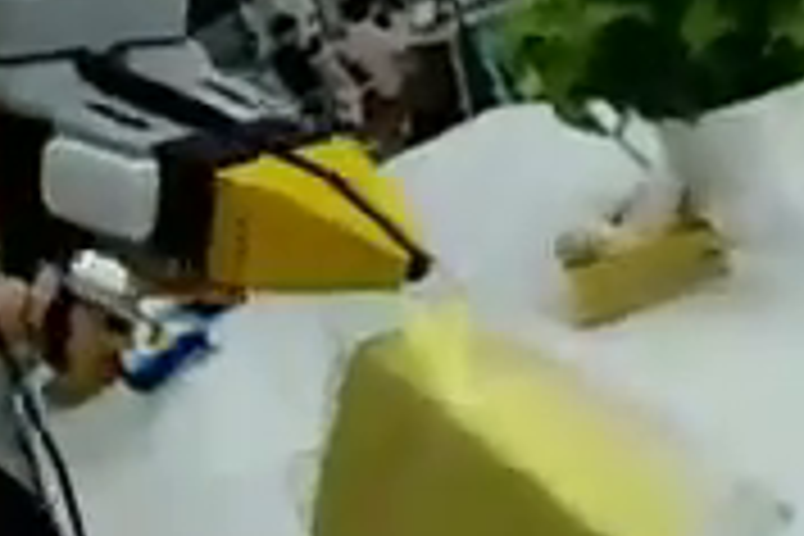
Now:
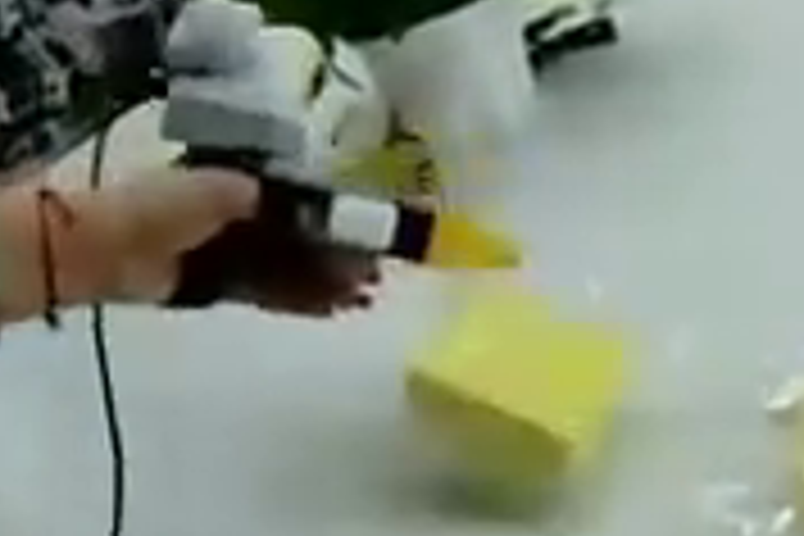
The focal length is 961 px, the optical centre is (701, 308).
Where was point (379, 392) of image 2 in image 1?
hidden
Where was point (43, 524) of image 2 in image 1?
out of view
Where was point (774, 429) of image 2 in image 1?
out of view
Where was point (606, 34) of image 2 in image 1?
out of view
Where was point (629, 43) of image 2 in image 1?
out of view
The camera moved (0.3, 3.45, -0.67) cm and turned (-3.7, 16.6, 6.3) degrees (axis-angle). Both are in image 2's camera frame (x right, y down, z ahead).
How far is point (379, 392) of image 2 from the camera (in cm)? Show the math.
Same point in image 1: hidden, so can't triangulate
Depth by eye ≈ 55.0 cm
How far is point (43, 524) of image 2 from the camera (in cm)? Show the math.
Same point in image 1: out of view, so can't triangulate
Depth by eye ≈ 52.1 cm
